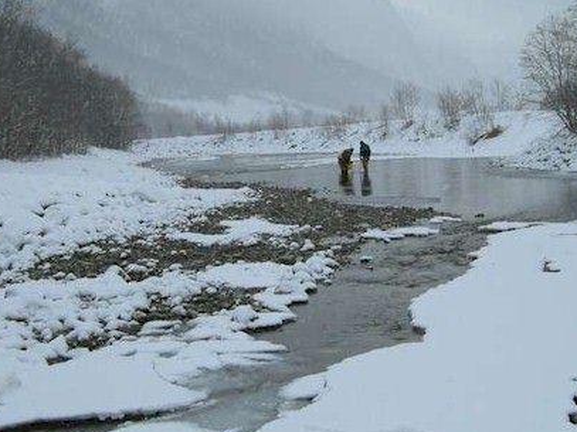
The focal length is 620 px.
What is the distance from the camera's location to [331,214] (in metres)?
20.0

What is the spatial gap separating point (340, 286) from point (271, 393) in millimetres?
4725

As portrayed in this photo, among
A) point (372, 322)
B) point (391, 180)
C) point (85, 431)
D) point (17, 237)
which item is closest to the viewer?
point (85, 431)

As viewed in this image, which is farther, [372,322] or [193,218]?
[193,218]

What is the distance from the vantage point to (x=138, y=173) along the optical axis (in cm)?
3536

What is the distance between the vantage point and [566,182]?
94.8 ft

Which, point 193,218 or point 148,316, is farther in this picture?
point 193,218

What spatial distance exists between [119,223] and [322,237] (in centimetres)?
580

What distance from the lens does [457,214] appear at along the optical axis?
65.7 feet

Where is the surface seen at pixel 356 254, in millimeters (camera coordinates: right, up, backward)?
(1603, -902, -14357)

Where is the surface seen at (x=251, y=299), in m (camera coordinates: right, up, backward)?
(-0.62, -1.43, -10.54)

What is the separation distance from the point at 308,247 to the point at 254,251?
128 cm

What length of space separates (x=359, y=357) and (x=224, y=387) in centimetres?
171

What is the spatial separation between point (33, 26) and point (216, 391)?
60.8m

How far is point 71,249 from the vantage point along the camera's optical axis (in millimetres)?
14669

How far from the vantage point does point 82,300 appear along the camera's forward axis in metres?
10.3

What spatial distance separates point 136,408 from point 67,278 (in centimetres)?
584

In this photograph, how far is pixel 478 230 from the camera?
16.8 metres

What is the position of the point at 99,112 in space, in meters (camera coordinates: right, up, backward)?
(-21.10, 11.61, -71.44)

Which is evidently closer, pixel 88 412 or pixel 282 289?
pixel 88 412

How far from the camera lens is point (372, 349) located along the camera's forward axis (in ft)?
26.9

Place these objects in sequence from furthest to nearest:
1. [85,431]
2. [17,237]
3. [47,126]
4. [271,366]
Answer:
[47,126], [17,237], [271,366], [85,431]

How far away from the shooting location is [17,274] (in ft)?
41.1
